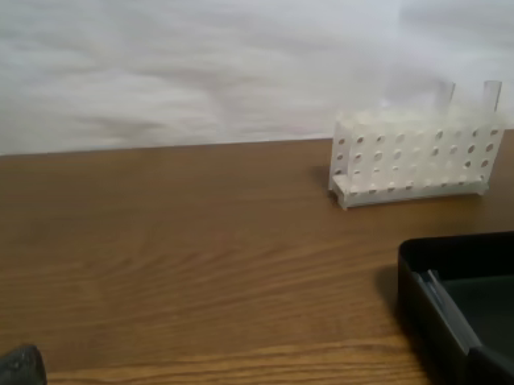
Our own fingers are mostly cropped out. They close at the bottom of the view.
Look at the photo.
Prompt: Does the white perforated plastic rack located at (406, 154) appear on the left or right relative to the tool tip? Tell me briefly.
Response: My answer: right.

Prompt: Would a 60cm advance of the TCP along its approach vector fall short of the white perforated plastic rack? (yes/no)
Response: no

